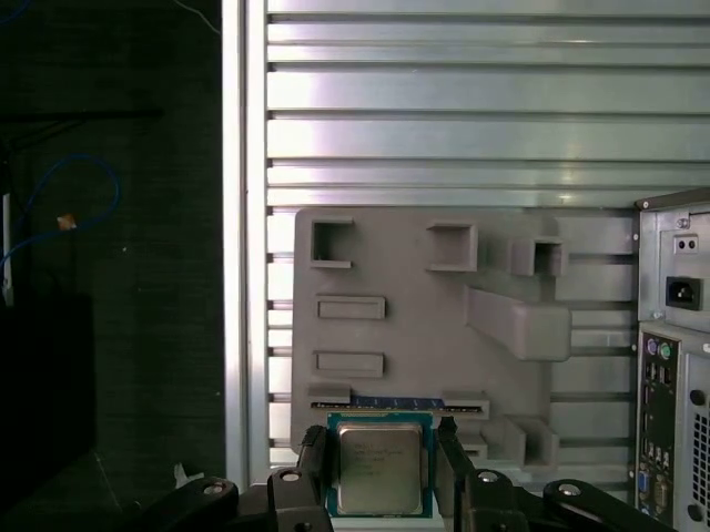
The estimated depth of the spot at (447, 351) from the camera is 36.8 cm.
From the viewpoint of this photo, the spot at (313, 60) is 36.7 cm away.
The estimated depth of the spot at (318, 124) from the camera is 36.9 cm.
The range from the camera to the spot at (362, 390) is 36.9 cm.
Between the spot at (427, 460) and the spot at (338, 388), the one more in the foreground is the spot at (427, 460).
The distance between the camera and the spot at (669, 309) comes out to 34.7 cm.
